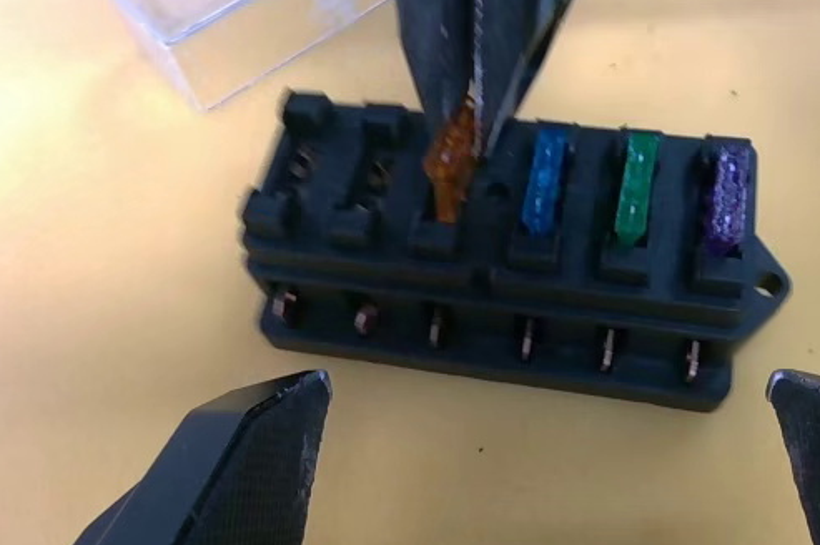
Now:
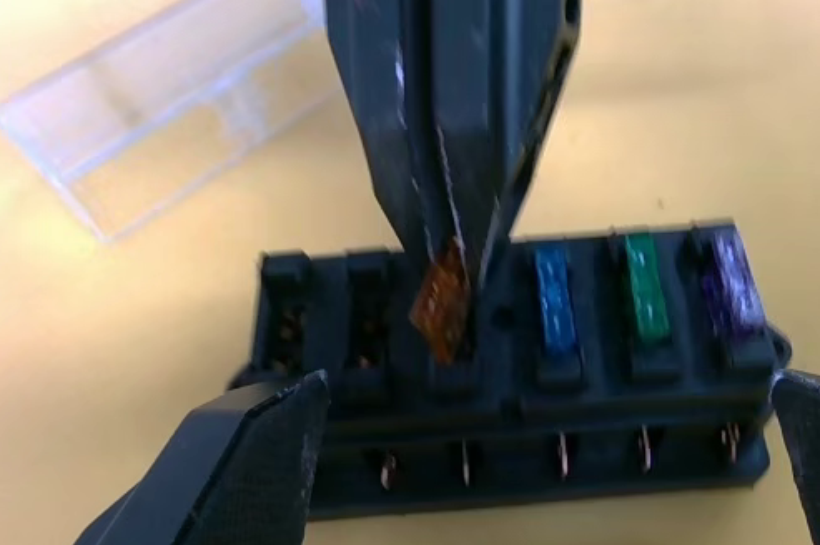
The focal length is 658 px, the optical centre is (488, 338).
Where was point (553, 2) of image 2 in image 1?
out of view
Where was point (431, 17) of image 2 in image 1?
out of view
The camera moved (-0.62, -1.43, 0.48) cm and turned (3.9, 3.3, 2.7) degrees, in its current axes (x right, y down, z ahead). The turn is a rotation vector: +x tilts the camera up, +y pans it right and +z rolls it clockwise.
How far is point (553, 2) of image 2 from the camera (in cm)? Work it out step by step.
In image 1: out of view, so can't triangulate
Estimated depth ≈ 8.8 cm
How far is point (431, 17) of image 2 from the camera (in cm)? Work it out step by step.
In image 1: out of view, so can't triangulate
Estimated depth ≈ 8.9 cm
